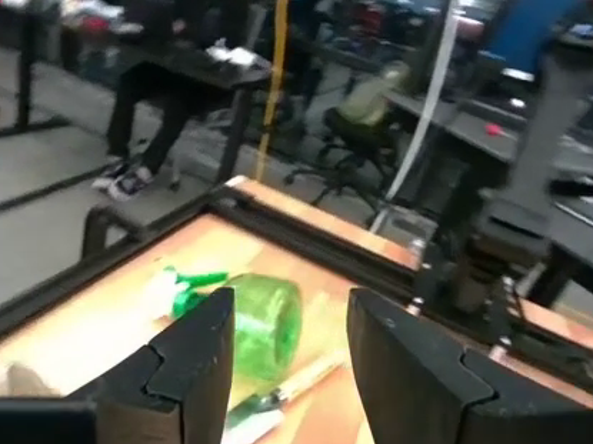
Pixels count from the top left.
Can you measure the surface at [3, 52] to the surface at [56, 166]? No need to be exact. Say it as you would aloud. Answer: two hundred five centimetres
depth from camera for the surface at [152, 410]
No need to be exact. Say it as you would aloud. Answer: five centimetres
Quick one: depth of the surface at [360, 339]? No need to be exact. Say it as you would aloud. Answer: ten centimetres
